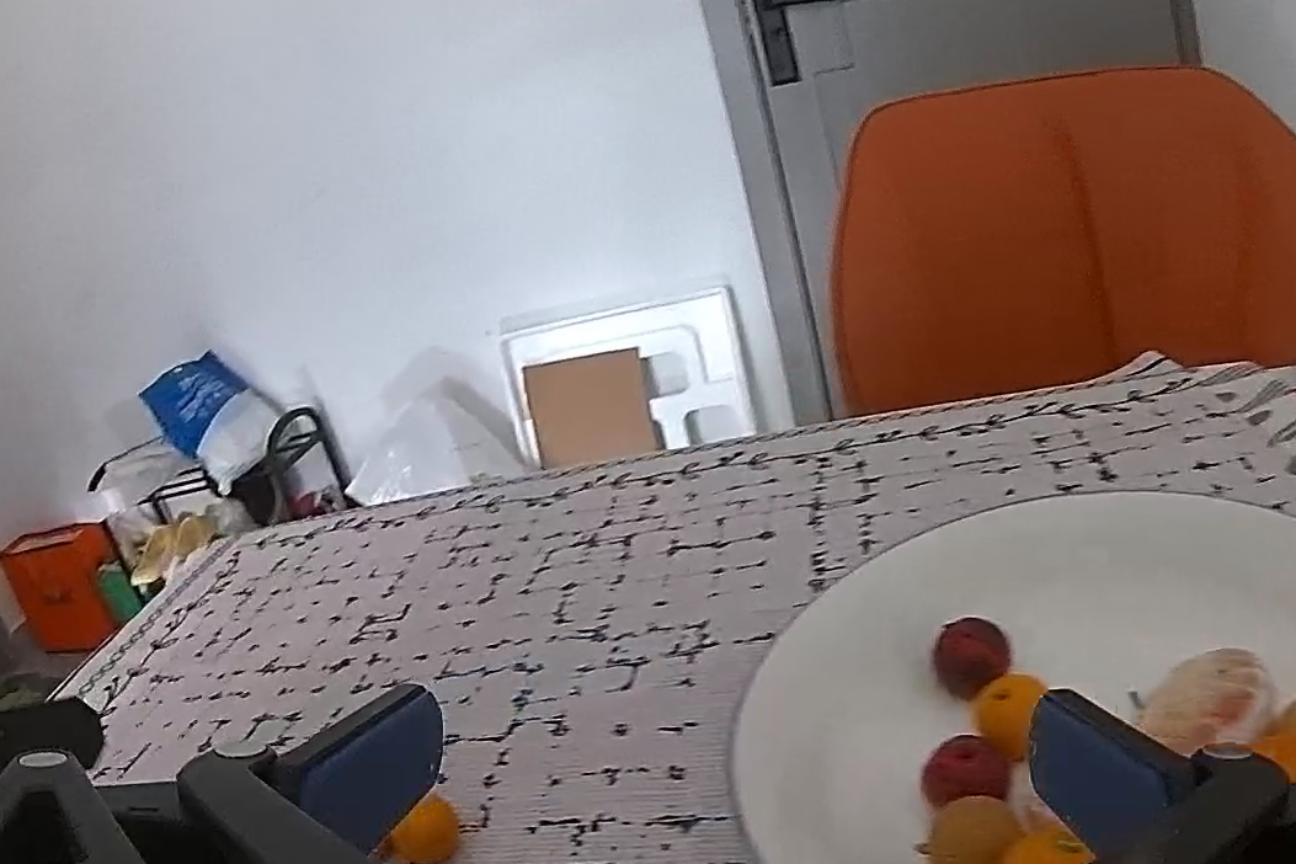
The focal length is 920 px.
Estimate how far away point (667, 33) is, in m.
1.51
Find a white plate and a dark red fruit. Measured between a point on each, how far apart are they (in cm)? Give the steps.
White plate: pixel (1104, 592), depth ~ 28.7 cm
Dark red fruit: pixel (974, 652), depth ~ 27.1 cm
Gap across the image ~ 5.2 cm
Depth gap = 28.7 - 27.1 = 1.6 cm
Distance = sqrt(gap across the image**2 + depth gap**2) = sqrt(5.2**2 + 1.6**2) = 5.4 cm
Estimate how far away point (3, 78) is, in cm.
155.9
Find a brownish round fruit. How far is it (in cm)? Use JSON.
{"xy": [974, 831], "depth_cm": 20.2}
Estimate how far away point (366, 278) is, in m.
1.76
